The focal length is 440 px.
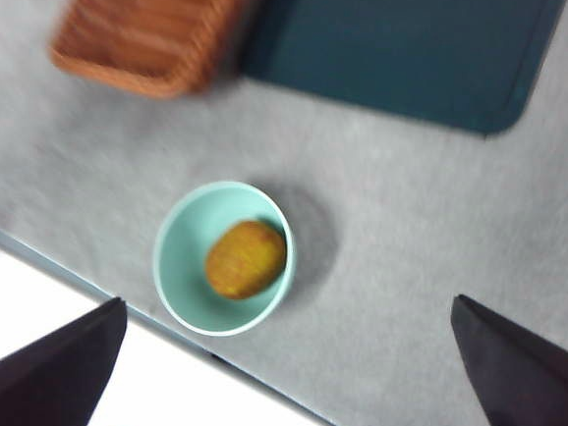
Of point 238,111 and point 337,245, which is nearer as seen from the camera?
point 337,245

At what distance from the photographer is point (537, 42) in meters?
0.34

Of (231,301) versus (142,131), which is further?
(142,131)

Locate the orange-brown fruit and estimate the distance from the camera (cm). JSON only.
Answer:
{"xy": [247, 258], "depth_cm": 35.0}

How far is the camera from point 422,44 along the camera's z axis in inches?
14.97

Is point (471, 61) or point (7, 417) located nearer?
point (7, 417)

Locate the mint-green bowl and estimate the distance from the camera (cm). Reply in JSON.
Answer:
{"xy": [178, 265], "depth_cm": 37.9}

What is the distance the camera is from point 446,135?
36.0 centimetres

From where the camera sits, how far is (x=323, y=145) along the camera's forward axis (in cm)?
39.6

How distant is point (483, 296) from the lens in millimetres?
326

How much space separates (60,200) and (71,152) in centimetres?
5.5

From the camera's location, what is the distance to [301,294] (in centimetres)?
37.5

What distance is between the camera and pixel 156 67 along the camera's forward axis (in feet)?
1.54

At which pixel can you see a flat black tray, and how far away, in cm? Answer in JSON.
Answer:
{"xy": [409, 38], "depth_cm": 38.5}

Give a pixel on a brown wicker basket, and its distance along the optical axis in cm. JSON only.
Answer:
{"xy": [154, 28], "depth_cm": 48.4}

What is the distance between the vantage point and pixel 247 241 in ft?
1.16

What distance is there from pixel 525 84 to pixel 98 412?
0.46 metres

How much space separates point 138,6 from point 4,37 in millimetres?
222

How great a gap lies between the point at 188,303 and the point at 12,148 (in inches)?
13.19

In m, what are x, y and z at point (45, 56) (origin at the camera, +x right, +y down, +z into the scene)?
(-0.294, -0.194, 0.550)

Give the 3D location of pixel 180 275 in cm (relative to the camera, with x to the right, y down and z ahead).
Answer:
(-8.8, 5.3, 37.7)
